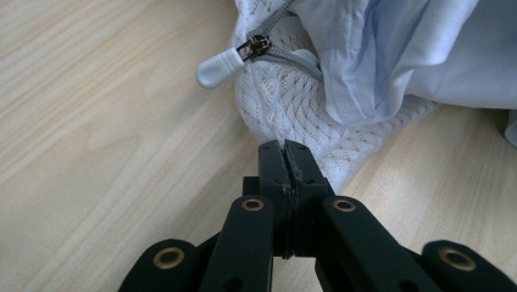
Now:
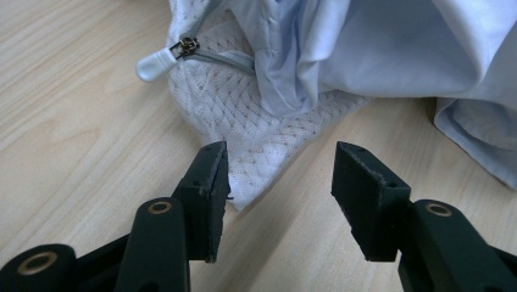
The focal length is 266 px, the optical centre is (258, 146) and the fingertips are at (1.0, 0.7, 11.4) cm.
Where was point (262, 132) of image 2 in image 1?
[322, 145]
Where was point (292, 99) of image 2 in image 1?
[368, 106]
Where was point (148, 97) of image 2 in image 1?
[191, 102]
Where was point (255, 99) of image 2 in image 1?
[314, 105]
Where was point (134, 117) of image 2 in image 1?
[177, 124]
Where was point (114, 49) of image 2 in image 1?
[153, 46]
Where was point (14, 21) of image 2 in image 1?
[48, 14]
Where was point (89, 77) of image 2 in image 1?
[128, 77]
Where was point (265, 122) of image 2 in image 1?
[323, 134]
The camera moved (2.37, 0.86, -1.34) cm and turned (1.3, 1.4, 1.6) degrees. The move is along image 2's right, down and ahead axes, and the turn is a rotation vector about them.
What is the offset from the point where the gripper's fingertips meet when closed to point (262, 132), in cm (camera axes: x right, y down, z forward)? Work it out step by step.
In image 1: (322, 145)
Lens distortion: small
Corrected for the turn = (322, 145) rotated by (-1.3, -1.4, -1.6) degrees = (315, 149)
Disparity in x = 315 − 262 = 53 px
Pixels from centre = 315 − 258 = 57 px
Depth = (focal length × move right − pixels from centre × move ahead) / disparity = (266 × 2.37 − 57 × (-1.34)) / 53 = (630.42 − (-76.38)) / 53 = 706.8 / 53 = 13.3 cm
Right of the camera = (x − centre x) × depth / focal length = (262 − 258) × 13.3 / 266 = 0.2 cm
Down from the camera = (y − centre y) × depth / focal length = (132 − 146) × 13.3 / 266 = -0.7 cm
Offset = (right, down, depth) − fingertips = (0.2, -0.7, 13.3) − (1.0, 0.7, 11.4) = (-0.8, -1.4, 1.9) cm
Would the fingertips close on that exact spot? no
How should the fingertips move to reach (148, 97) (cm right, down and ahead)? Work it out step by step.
In image 1: (191, 102)
Lens distortion: small
Corrected for the turn = (191, 102) rotated by (-1.3, -1.4, -1.6) degrees = (183, 110)
Disparity in x = 183 − 148 = 35 px
Pixels from centre = 183 − 258 = -75 px
Depth = (focal length × move right − pixels from centre × move ahead) / disparity = (266 × 2.37 − (-75) × (-1.34)) / 35 = (630.42 − 100.5) / 35 = 529.92 / 35 = 15.1 cm
Right of the camera = (x − centre x) × depth / focal length = (148 − 258) × 15.1 / 266 = -6.2 cm
Down from the camera = (y − centre y) × depth / focal length = (97 − 146) × 15.1 / 266 = -2.8 cm
Offset = (right, down, depth) − fingertips = (-6.2, -2.8, 15.1) − (1.0, 0.7, 11.4) = (-7.2, -3.5, 3.7) cm
Would the fingertips close on that exact spot? no
